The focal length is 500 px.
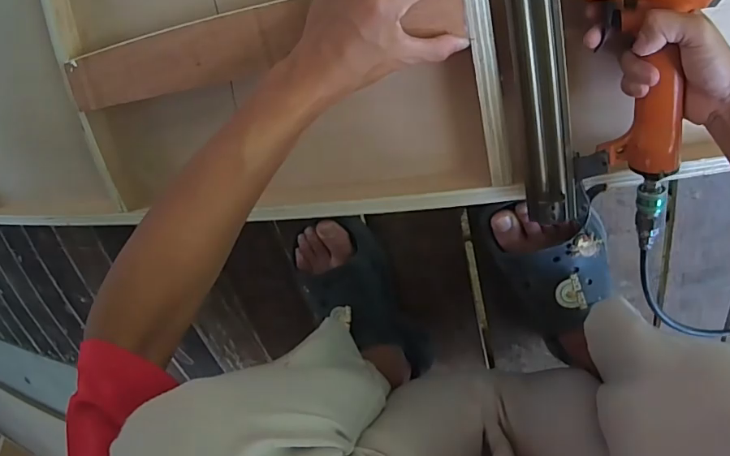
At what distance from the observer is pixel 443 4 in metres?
0.337

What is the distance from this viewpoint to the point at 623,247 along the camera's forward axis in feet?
1.583

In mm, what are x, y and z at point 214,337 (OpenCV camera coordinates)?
(-231, 170, 722)

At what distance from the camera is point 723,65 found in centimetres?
26.5

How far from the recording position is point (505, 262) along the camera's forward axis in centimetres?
47.2

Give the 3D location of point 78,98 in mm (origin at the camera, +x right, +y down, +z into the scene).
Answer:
(-319, -116, 467)

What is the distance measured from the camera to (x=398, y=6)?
12.07 inches

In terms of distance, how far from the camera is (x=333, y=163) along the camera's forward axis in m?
0.466

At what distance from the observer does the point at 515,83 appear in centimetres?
35.2

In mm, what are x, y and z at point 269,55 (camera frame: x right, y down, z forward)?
(-84, -138, 393)

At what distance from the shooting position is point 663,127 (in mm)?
321

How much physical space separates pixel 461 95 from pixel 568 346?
26.8 cm

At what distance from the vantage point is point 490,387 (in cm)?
42.0

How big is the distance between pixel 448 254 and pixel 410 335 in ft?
0.349
